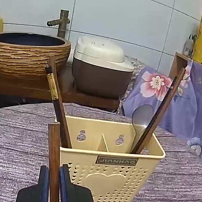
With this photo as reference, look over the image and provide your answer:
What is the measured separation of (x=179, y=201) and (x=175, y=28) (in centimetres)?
110.2

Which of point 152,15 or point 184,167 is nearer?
point 184,167

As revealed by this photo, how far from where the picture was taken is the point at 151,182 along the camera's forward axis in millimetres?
412

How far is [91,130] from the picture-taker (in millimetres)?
286

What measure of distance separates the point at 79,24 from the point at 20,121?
768 mm

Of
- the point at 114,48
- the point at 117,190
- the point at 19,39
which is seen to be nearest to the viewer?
the point at 117,190

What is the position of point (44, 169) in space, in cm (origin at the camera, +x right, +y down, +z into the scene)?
(-3.2, 4.0, 10.8)

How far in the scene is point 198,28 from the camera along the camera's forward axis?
1.22m

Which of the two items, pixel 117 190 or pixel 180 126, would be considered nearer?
pixel 117 190

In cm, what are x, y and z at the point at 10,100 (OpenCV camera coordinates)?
(-46.1, -0.7, 95.7)

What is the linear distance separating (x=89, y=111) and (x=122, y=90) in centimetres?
20.7

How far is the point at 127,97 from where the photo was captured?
2.610 feet

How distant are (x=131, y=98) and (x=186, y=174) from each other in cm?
40.1

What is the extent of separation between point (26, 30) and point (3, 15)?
0.16 meters

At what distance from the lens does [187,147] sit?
0.56 m

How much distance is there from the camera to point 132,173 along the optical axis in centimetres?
24.8

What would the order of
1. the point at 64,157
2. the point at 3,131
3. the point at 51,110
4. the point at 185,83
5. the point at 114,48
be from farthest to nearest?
the point at 185,83
the point at 114,48
the point at 51,110
the point at 3,131
the point at 64,157

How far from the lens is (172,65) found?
1.29 meters

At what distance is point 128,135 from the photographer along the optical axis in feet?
0.99

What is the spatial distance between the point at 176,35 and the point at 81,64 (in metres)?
0.83

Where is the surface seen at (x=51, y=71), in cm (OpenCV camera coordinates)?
(-5.9, -3.6, 23.5)

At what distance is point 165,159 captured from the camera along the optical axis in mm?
498

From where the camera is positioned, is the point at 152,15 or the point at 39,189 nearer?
the point at 39,189
